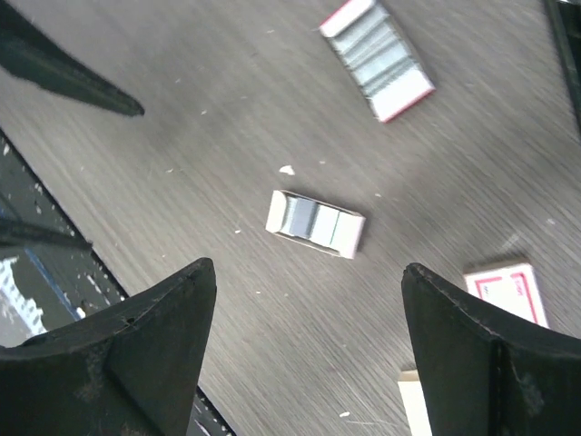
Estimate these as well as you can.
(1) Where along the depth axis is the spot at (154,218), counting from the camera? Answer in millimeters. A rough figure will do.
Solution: ~338 mm
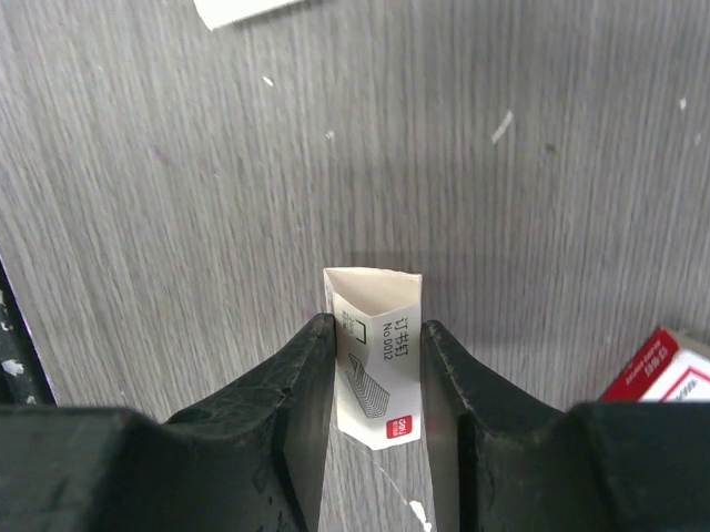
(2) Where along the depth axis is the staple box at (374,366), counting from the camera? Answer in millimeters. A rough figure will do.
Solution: ~136 mm
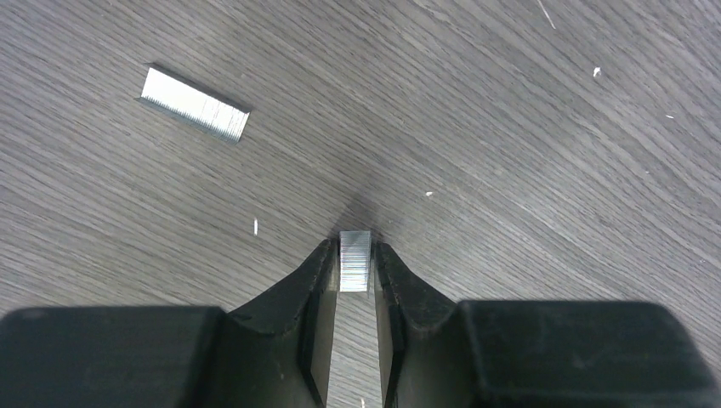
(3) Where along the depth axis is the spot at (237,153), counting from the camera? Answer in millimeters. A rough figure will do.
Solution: ~134 mm
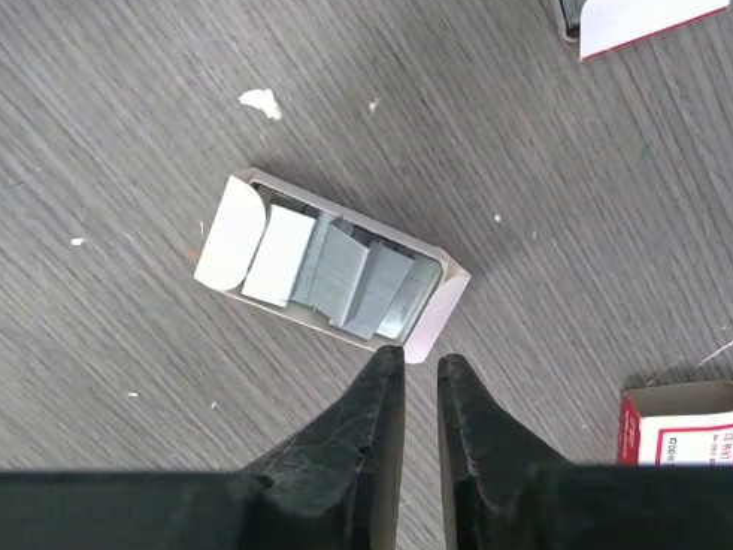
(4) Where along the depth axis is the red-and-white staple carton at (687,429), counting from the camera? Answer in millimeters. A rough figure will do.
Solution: ~183 mm
